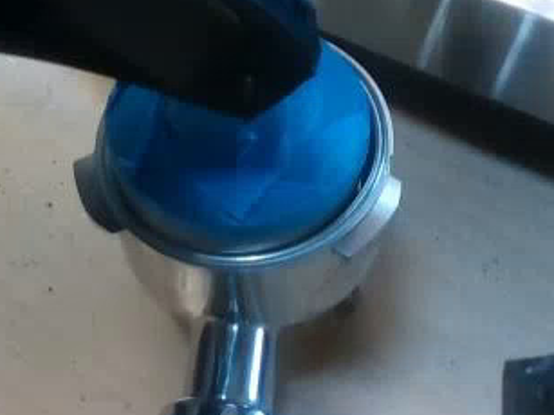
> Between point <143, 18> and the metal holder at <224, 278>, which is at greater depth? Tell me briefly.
The metal holder at <224, 278> sits farther back.
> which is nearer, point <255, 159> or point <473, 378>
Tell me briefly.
Point <255, 159> is closer to the camera.
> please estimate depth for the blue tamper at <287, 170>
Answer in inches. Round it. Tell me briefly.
I'd estimate 8 inches.
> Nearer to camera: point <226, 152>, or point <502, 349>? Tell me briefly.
Point <226, 152> is nearer the lens.
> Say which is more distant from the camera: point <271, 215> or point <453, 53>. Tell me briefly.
point <453, 53>
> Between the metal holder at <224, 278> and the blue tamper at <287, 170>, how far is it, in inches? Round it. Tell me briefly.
Just about 1 inch.
